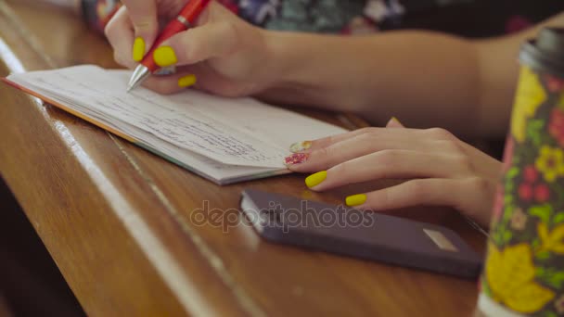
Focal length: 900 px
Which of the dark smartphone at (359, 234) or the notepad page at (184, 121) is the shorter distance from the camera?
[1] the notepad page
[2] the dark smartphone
2
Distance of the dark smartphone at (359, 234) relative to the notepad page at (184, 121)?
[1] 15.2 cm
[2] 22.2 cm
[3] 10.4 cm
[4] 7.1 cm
1
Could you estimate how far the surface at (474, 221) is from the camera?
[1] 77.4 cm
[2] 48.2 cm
2
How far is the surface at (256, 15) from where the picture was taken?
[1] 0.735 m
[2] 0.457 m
1
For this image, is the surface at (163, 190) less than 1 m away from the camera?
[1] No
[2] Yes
2
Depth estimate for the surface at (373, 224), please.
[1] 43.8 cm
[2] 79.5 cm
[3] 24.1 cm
1
